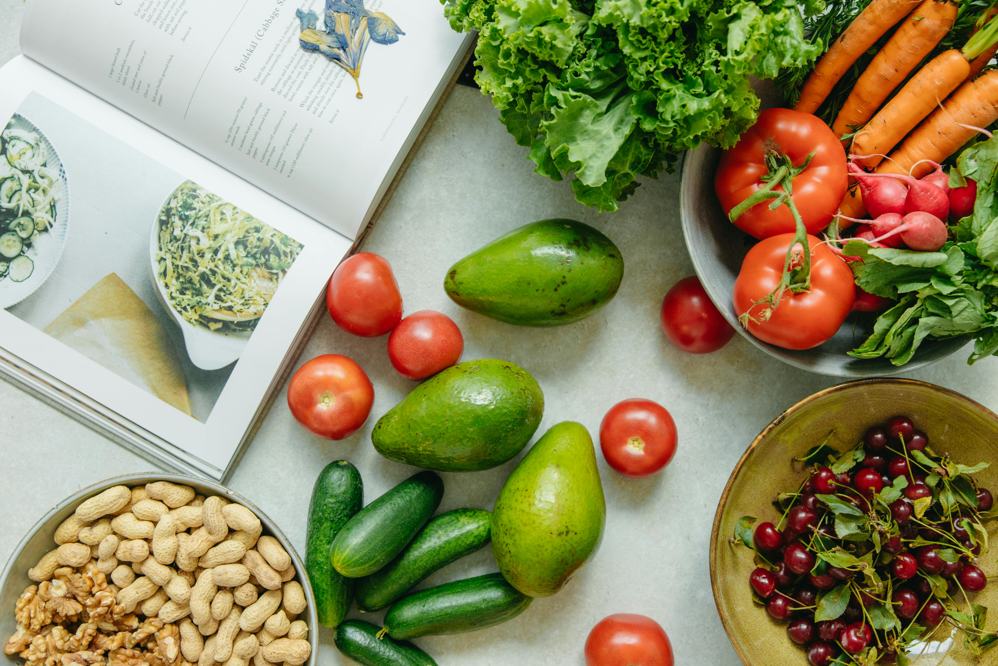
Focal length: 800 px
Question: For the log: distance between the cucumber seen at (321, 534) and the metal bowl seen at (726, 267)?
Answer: The distance separating the cucumber seen at (321, 534) and the metal bowl seen at (726, 267) is roughly 33 centimetres.

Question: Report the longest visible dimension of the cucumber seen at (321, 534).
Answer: The span of the cucumber seen at (321, 534) along its longest direction is 11 centimetres.

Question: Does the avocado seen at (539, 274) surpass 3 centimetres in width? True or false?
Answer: true

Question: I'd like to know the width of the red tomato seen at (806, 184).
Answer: The width of the red tomato seen at (806, 184) is 8 centimetres.

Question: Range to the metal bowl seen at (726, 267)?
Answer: The metal bowl seen at (726, 267) sits 54 centimetres from the camera.

